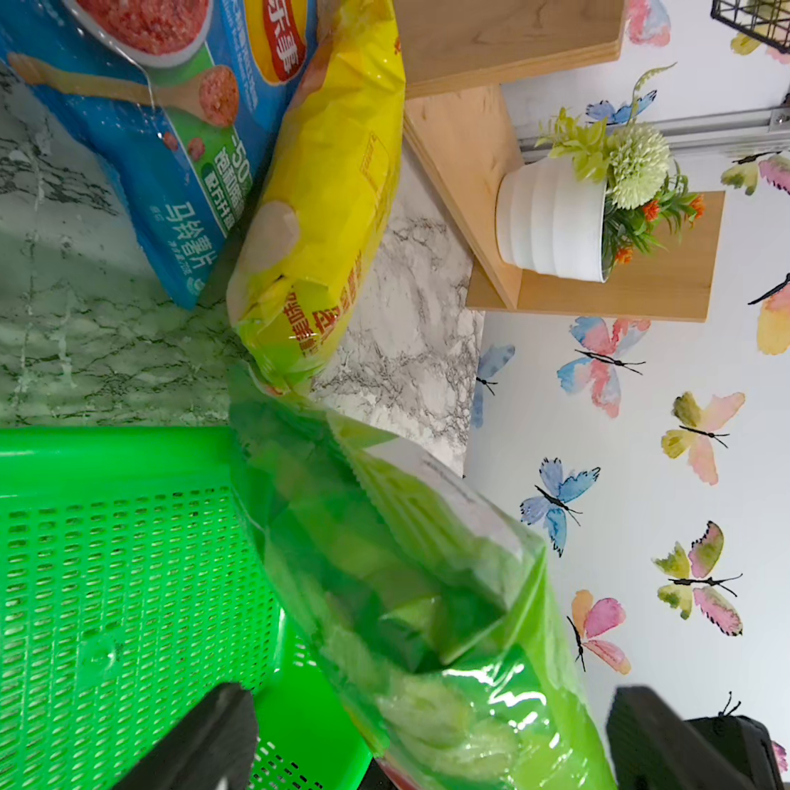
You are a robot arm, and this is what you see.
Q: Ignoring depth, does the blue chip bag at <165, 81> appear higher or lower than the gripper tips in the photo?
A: Higher.
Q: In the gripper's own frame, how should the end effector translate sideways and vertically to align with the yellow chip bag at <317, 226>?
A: Left by 5.7 cm / up by 6.7 cm.
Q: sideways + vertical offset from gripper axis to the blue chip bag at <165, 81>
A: Left by 10.3 cm / up by 11.9 cm.
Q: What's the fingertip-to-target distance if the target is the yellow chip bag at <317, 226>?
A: 21.9 cm.
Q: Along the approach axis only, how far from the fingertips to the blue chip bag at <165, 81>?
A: 16.2 cm.
